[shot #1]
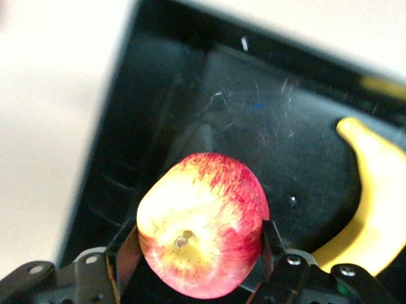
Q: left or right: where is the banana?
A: right
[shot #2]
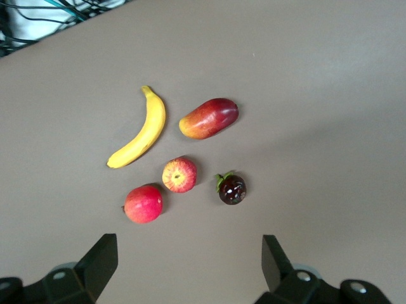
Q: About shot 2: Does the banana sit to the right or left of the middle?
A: left
